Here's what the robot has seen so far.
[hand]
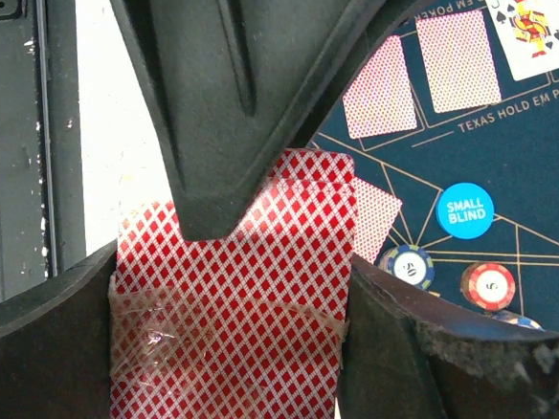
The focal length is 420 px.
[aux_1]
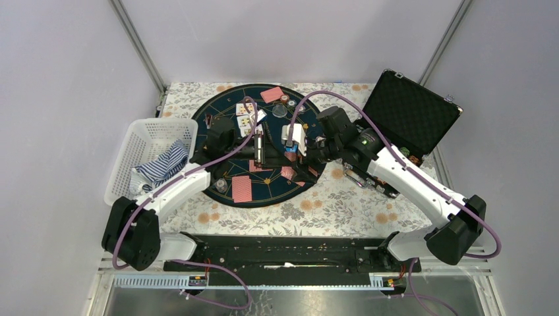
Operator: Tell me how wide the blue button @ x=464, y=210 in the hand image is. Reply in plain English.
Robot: In reality, the blue button @ x=464, y=210 in the hand image is 5.1 cm wide.
